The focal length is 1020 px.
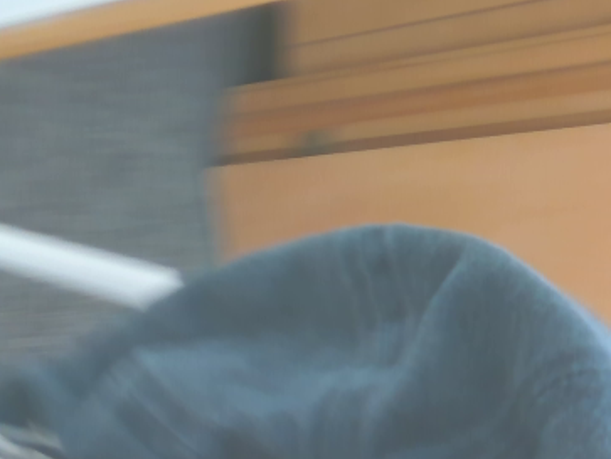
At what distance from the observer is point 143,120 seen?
1.692m

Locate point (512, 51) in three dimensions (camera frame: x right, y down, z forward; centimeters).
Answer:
(33.2, -28.7, 161.1)

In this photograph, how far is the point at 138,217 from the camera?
1731 millimetres

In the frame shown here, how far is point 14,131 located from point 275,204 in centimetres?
49.8

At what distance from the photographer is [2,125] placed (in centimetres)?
147.0

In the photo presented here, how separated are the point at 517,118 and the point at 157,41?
0.605 meters

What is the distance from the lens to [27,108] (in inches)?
58.99

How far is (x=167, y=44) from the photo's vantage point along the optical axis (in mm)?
1713

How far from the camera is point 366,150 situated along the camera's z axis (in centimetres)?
173.1

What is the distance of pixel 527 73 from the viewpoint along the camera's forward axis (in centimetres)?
159.1

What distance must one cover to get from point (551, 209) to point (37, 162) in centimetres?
77.2

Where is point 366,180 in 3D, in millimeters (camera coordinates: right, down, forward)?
(102, -82, 1716)

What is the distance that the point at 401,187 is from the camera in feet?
5.507

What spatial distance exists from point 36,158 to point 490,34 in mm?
736

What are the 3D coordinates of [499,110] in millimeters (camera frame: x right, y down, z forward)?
(310, -191, 1612)

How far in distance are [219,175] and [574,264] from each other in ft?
2.192

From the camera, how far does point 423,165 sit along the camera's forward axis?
1653mm

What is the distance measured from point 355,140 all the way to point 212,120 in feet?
0.876
